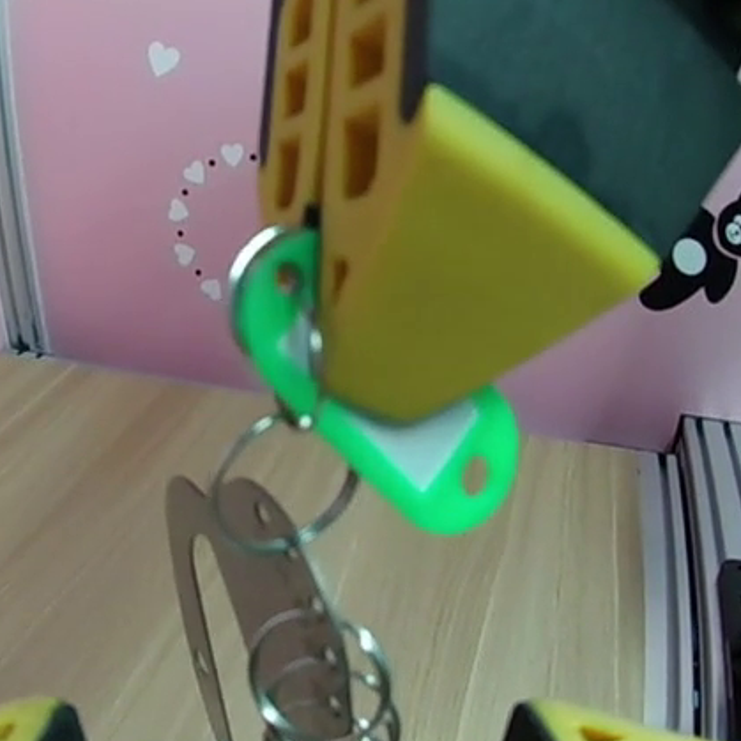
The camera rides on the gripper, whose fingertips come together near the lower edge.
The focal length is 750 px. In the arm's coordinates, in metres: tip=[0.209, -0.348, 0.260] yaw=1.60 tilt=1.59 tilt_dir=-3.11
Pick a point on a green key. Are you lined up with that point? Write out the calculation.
Green key: pixel (443, 467)
Where the gripper would land if lowered vertically: below the picture
Gap right in the picture ≈ 0.019 m
Gap up in the picture ≈ 0.020 m
Picture right, in the arm's axes = (cos(yaw), sin(yaw)) = (cos(1.60), sin(1.60)) = (-0.029, 1.000)
Picture up, in the arm's axes = (-sin(yaw), cos(yaw)) = (-1.000, -0.029)
Move = gap right · picture right + gap up · picture up = 0.019 · (-0.029, 1.000) + 0.020 · (-1.000, -0.029) = (-0.021, 0.018) m
Target = tip + move = (0.209, -0.348) + (-0.021, 0.018) = (0.188, -0.330) m
Distance to move = √((-0.021)² + 0.018²) = 0.028 m
Lined up (within 0.02 m)? 0.028 ≥ 0.02, so no
